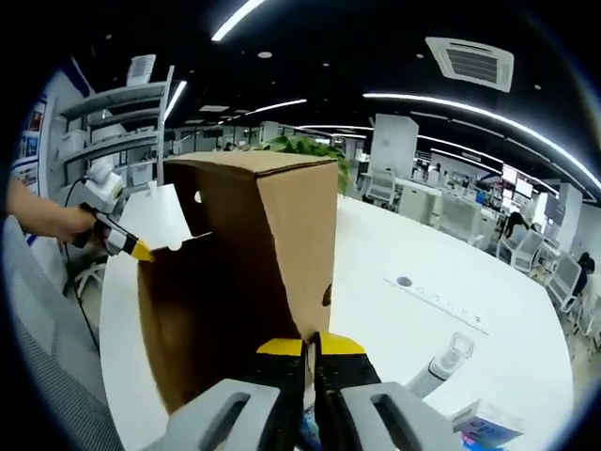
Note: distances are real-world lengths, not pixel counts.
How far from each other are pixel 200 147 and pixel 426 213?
6.643 m

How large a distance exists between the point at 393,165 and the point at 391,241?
17.015 ft

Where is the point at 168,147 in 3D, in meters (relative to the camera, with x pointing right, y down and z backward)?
(-4.607, -3.023, -4.678)

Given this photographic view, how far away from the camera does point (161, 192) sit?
0.999 meters

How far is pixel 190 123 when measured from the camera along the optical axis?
477.9cm

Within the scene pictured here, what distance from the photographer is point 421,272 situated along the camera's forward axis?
1.530 ft

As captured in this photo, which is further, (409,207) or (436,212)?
(436,212)

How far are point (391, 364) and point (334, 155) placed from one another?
0.607 m

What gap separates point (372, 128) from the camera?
5.043 meters

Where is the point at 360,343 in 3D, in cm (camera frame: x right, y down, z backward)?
(7.5, 15.5, -26.7)

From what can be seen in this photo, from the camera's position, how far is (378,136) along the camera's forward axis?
4886 millimetres

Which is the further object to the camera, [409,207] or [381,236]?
[409,207]

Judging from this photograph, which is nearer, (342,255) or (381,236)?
(342,255)

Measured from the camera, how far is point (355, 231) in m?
0.673

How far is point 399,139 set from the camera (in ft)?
15.086

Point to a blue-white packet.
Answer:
(484,423)

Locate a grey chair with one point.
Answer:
[38,376]

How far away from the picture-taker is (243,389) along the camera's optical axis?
0.051 m

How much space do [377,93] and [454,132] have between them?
9.867 ft
